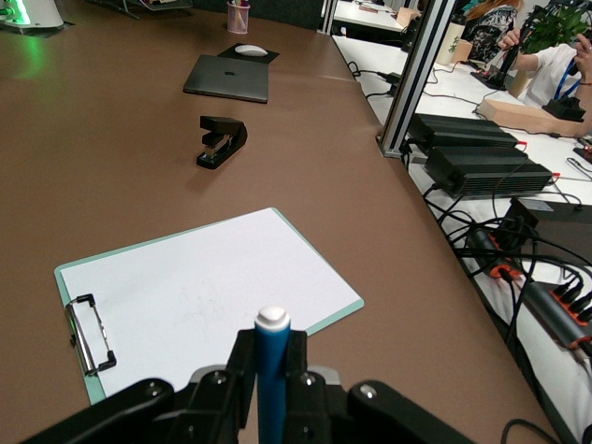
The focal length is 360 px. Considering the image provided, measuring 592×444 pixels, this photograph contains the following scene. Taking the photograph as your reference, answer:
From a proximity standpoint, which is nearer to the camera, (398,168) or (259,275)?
(259,275)

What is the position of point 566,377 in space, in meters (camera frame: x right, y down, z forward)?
(0.331, 0.190, 0.436)

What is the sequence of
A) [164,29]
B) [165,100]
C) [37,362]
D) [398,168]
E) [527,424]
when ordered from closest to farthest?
1. [37,362]
2. [527,424]
3. [398,168]
4. [165,100]
5. [164,29]

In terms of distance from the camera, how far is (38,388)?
0.320m

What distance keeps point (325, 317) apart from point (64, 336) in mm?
277

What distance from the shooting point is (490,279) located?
55.3 centimetres

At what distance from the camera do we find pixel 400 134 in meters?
0.821

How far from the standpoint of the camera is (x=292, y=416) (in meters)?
0.094

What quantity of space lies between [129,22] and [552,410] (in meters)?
1.590

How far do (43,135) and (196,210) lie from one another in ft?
1.119

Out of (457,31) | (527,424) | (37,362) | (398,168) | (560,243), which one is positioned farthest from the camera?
(457,31)

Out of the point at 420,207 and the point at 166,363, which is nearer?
the point at 166,363

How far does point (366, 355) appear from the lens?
40.2cm

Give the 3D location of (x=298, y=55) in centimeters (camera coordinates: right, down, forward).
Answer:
(1.1, -62.4, 135.3)

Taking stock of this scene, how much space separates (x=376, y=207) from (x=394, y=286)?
7.32 inches

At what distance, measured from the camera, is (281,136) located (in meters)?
0.798

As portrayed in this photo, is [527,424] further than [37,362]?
Yes

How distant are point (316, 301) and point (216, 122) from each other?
0.342m

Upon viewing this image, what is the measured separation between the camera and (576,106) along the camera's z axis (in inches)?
45.22

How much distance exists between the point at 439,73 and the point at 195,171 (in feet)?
4.382

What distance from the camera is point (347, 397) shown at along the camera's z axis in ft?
0.374

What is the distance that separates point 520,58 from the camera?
4.784 ft

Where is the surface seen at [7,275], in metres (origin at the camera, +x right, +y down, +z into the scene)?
(-0.324, 0.060, 0.404)
